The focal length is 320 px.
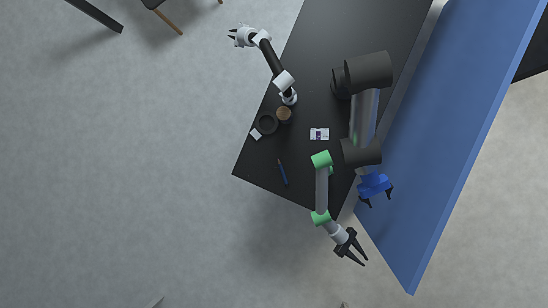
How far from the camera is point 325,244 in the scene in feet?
7.555

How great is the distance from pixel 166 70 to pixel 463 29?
1.957 meters

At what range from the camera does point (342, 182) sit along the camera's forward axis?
151.3cm

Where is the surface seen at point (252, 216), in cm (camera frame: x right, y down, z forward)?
(-15.4, 45.3, 237.4)

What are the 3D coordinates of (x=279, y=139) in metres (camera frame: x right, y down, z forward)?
(0.028, -0.069, 1.554)

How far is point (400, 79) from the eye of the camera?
2245 millimetres

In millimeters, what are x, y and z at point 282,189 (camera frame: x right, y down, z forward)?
(39, 168, 1550)

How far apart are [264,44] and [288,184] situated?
64.6 cm

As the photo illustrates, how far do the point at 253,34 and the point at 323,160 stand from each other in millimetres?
590

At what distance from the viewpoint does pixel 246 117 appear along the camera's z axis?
2386mm

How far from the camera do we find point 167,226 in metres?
2.459

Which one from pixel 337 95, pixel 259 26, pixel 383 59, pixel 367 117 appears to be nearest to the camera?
pixel 383 59

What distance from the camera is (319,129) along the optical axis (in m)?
1.528

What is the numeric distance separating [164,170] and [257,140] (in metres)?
1.195

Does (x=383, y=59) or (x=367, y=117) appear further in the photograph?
(x=367, y=117)

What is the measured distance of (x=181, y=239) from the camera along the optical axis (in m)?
2.443

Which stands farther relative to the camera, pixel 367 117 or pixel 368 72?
pixel 367 117

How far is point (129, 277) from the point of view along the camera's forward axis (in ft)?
8.189

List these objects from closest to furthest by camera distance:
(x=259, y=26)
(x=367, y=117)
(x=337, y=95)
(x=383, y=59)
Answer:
(x=383, y=59)
(x=367, y=117)
(x=337, y=95)
(x=259, y=26)

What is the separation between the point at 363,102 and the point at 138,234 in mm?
2145

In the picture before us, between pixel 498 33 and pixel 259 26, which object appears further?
pixel 259 26

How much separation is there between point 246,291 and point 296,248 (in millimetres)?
497

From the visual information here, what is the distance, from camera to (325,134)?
5.001ft
